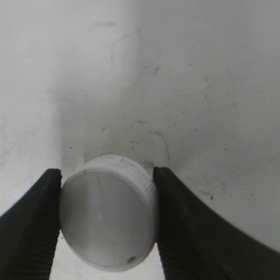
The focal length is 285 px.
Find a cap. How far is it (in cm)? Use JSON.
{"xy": [108, 218], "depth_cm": 10.2}
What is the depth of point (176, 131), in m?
0.124
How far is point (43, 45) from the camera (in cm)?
12.6
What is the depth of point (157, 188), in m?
0.109
